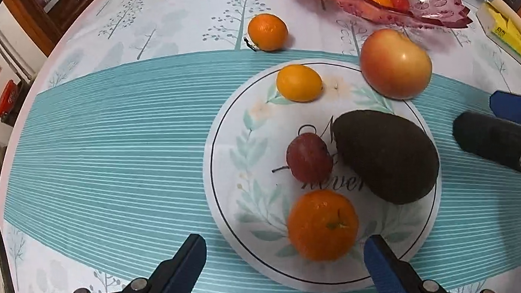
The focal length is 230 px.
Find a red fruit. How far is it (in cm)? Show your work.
Pixel: (309, 162)
Edge pixels: (297, 136), (320, 182)
Apparent size = √((320 - 297)² + (182 - 136)²) = 51 px
Actual size ≈ 3.4 cm
Distance = focal length × actual size / apparent size = 230 × 3.4 / 51 = 15.3 cm
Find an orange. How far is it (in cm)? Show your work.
Pixel: (322, 219)
Edge pixels: (287, 225), (358, 225)
Apparent size = 358 - 287 = 71 px
Actual size ≈ 4.3 cm
Distance = focal length × actual size / apparent size = 230 × 4.3 / 71 = 13.9 cm
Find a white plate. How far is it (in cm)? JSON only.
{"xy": [251, 133], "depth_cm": 18.3}
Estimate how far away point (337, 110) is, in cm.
19.0
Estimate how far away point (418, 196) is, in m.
0.133
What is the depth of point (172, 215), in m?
0.163
